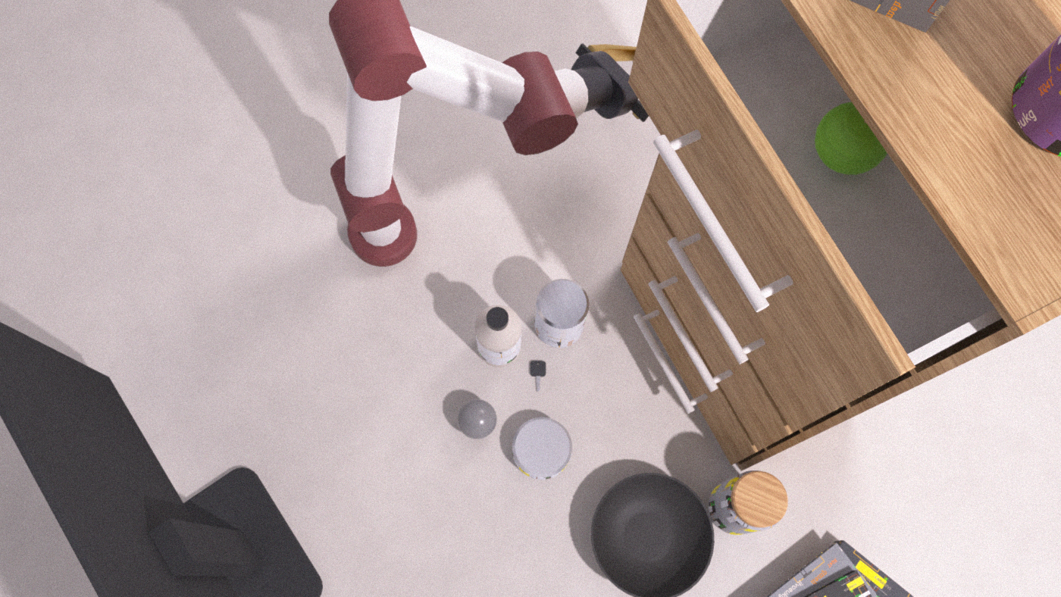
The difference in camera distance, the bowl located at column 652, row 536 minus the surface at column 1053, row 142, is sixty-three centimetres.
The depth of the bottle located at column 498, row 336 is one hundred eighteen centimetres.
The real-world distance between the surface at column 728, row 494 and the can located at column 561, row 313 is approximately thirty-three centimetres.
A string stretched from the bottle located at column 498, row 336 to the bowl located at column 652, row 536 would measure thirty-six centimetres.
The z-distance from the camera to the can located at column 561, row 313 is one hundred twenty centimetres.
In camera coordinates, the key located at column 537, row 371 has a depth of one hundred twenty-nine centimetres.
Along the camera's viewing axis, the surface at column 868, row 579 is one hundred seventeen centimetres out.
